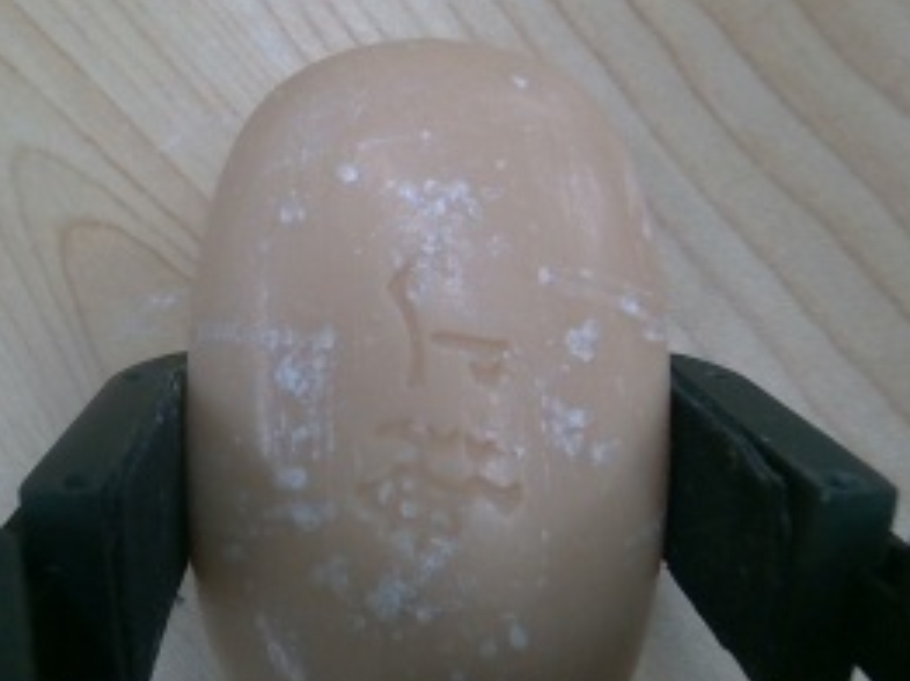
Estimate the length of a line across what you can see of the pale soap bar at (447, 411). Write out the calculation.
True size ≈ 4.8 cm
Opposite edges: (189, 411), (665, 411)
Apparent size = 665 - 189 = 476 px
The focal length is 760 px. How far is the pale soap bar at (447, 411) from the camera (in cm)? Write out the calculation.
Depth = focal length * true size / apparent size = 760 * 4.8 / 476 = 7.7 cm
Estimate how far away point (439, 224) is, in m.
0.072
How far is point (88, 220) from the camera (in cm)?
11.6
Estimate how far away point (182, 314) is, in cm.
11.3
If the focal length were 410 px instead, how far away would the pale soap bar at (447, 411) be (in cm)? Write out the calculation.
Depth = focal length * true size / apparent size = 410 * 4.8 / 476 = 4.1 cm
